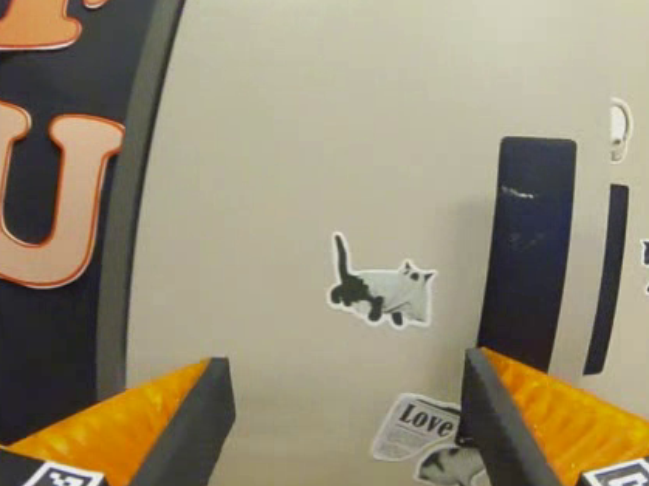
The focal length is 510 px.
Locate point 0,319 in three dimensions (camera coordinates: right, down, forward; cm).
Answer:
(-60.4, 20.2, 79.0)

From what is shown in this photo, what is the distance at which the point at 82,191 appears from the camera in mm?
792

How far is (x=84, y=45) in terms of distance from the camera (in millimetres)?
757

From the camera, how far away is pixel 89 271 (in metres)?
0.820

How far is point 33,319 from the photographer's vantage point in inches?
31.67

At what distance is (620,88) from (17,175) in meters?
0.891

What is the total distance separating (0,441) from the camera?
0.823 metres

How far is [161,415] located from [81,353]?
2.750ft

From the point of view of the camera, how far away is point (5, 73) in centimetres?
72.0

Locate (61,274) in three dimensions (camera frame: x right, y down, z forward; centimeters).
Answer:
(-46.9, 8.7, 80.6)

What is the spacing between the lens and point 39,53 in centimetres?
73.4

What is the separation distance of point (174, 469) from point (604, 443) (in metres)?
0.102

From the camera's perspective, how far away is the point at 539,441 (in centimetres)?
10.7

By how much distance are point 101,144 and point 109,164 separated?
0.042 m

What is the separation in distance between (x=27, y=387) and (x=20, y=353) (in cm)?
8.5

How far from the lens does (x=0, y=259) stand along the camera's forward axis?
2.533ft

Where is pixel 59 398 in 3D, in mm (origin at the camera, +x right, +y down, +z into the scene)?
(-508, 375, 834)

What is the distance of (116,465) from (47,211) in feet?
2.685
